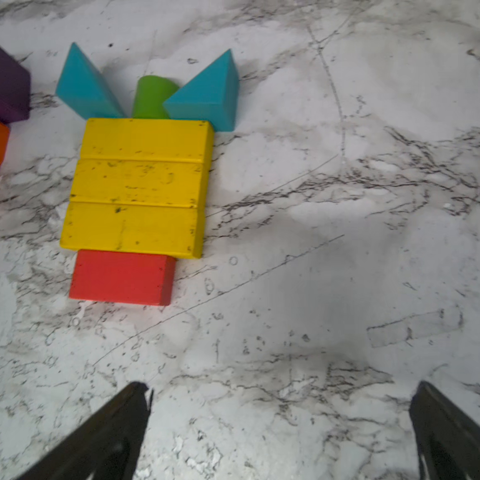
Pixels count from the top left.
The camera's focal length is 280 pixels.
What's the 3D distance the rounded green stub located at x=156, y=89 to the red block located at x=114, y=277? 5.0 in.
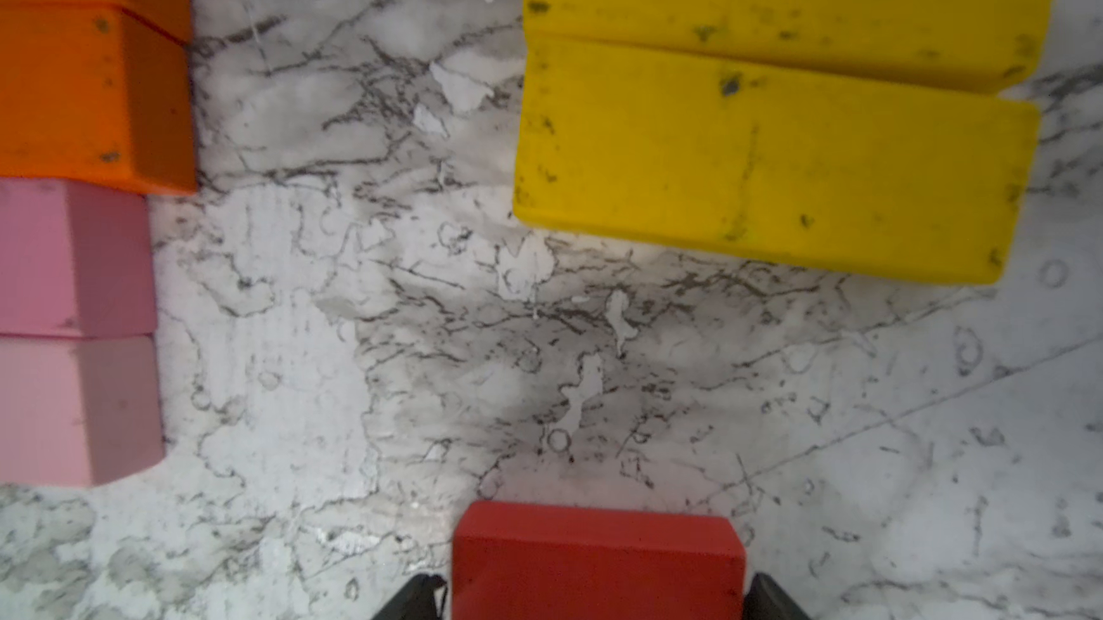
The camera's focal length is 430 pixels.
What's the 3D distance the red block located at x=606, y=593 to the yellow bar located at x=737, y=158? 3.3 in.
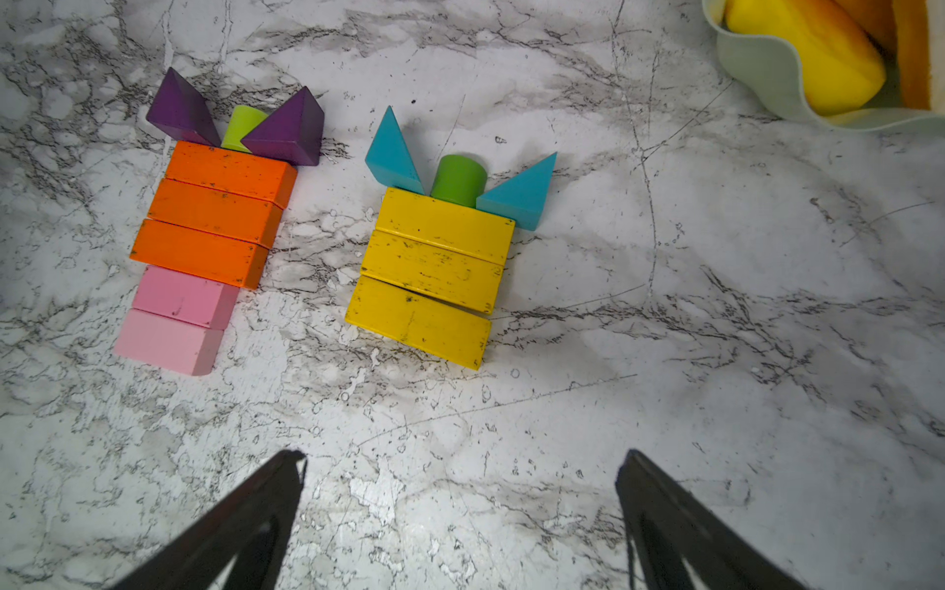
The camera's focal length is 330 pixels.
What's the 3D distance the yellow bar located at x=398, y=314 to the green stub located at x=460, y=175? 3.8 in.
